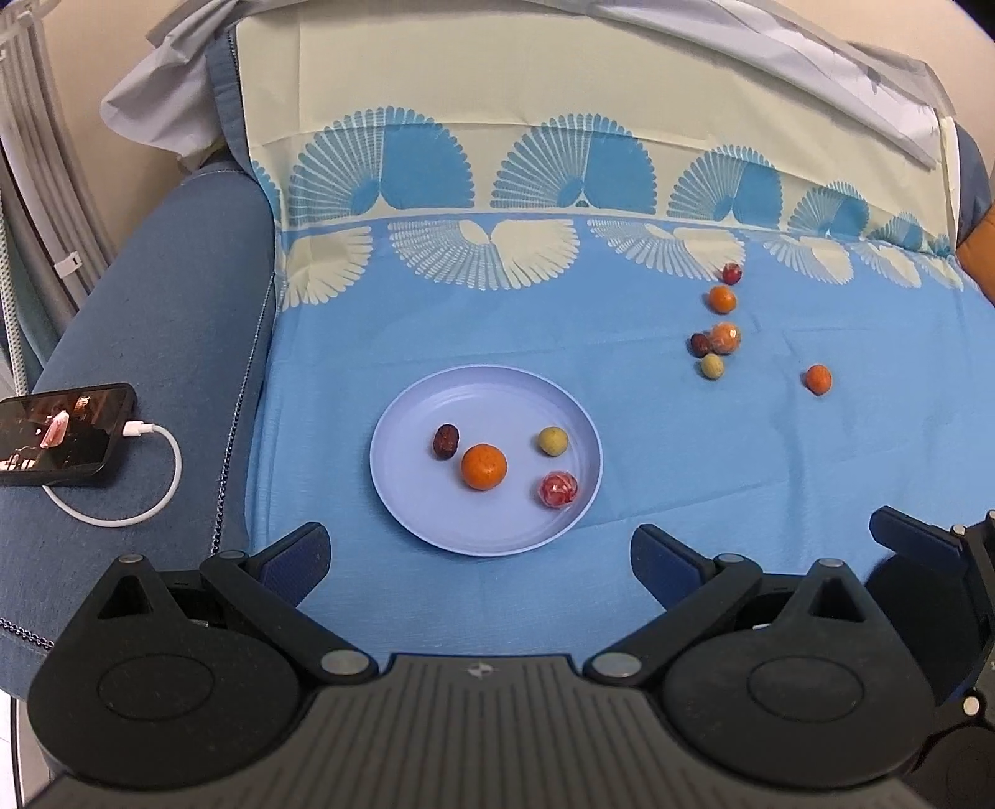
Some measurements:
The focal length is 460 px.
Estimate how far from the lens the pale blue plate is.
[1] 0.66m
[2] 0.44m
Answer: [2]
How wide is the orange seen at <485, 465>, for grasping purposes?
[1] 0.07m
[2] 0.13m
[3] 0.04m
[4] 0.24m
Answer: [3]
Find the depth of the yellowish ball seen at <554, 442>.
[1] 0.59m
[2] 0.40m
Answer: [2]
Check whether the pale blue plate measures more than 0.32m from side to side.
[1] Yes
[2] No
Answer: [2]
